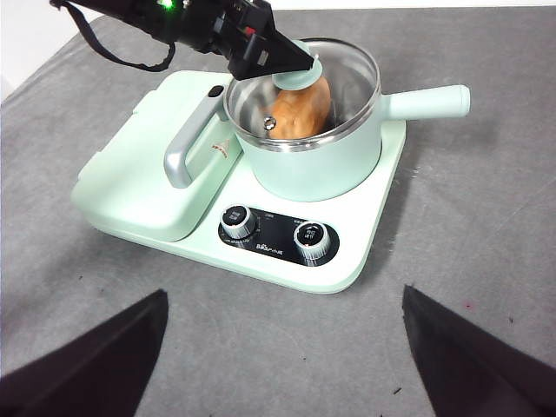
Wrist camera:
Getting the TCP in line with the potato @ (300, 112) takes 1.5 cm right and 1.9 cm up.
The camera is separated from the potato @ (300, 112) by 38.9 cm.
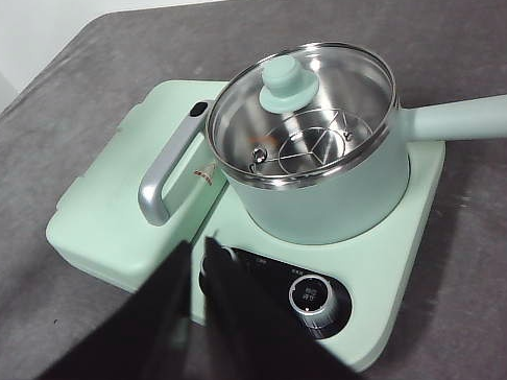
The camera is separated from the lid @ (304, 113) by 36.6 cm.
